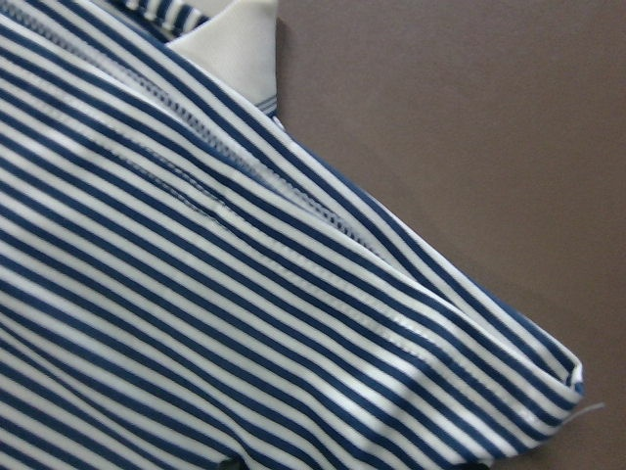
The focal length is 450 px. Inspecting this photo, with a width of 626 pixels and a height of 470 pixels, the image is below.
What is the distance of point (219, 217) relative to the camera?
152 mm

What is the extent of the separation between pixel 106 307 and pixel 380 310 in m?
0.090

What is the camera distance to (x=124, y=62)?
15.5 centimetres

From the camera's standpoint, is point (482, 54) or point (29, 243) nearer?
point (29, 243)

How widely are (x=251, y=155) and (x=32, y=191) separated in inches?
2.84

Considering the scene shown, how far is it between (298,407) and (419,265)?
6.2 centimetres

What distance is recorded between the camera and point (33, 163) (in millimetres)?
149

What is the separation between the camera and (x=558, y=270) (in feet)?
0.525

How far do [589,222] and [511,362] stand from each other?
6.0cm

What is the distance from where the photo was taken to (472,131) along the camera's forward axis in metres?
0.163

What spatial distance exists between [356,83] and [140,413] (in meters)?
0.132

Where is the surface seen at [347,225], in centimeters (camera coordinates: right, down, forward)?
(1.1, -0.3, 15.4)

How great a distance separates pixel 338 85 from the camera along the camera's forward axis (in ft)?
0.528

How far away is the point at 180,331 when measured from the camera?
14.7 cm

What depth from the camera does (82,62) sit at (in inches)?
6.07

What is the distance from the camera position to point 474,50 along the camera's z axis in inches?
6.58

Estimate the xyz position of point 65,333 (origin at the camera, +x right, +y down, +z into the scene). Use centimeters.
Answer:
(-7.9, 3.2, 14.3)

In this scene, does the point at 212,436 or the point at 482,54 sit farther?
the point at 482,54

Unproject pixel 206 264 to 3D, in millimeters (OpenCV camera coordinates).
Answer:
(-36, 10, 150)

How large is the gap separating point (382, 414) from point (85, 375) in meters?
0.095
